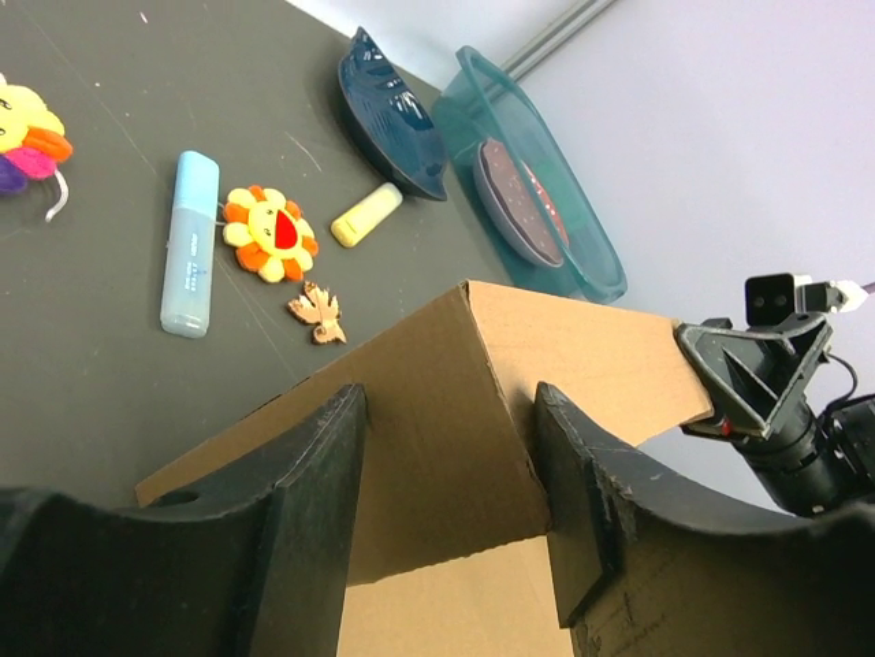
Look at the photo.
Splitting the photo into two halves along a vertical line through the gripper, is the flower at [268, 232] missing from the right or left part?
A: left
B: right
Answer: B
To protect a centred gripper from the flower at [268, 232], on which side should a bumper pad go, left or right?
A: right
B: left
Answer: B
